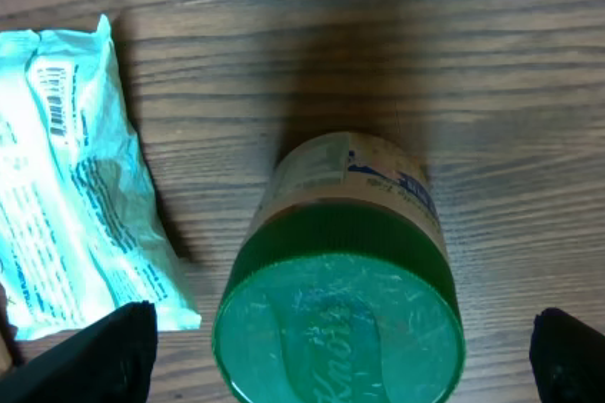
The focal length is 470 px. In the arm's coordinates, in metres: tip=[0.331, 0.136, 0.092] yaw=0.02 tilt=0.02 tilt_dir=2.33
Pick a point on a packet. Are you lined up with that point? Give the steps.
Packet: at (13, 95)
Where the gripper would land: (345, 284)
Offset right in the image ≈ -0.115 m
Offset up in the image ≈ 0.027 m
Image right, in the arm's axes = (cos(yaw), sin(yaw)) = (cos(0.02), sin(0.02)) = (1.000, 0.020)
Image up, in the arm's axes = (-sin(yaw), cos(yaw)) = (-0.020, 1.000)
Move = offset right * image right + offset up * image up = -0.115 * (1.000, 0.020) + 0.027 * (-0.020, 1.000) = (-0.116, 0.025) m
New position = tip + move = (0.331, 0.136) + (-0.116, 0.025) = (0.215, 0.161) m
Length of the move = sqrt((-0.116)^2 + 0.025^2) = 0.119 m
Lined up (within 0.02 m)? 0.119 >= 0.02, so no
